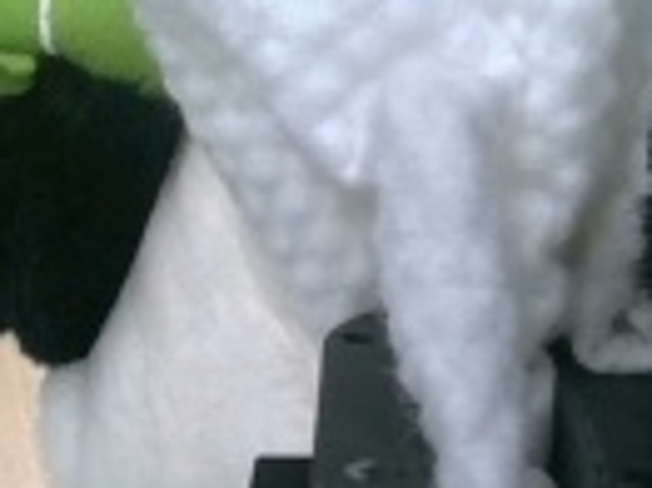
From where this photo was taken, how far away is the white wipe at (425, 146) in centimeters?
8.4 centimeters
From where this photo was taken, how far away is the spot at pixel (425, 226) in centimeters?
8.4 centimeters
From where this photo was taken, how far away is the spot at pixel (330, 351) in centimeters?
9.2 centimeters
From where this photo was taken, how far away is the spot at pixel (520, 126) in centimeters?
8.6 centimeters
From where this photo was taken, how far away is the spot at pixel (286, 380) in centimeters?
10.3 centimeters
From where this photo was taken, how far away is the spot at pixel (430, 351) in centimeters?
8.3 centimeters
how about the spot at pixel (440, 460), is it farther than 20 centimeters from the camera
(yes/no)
no
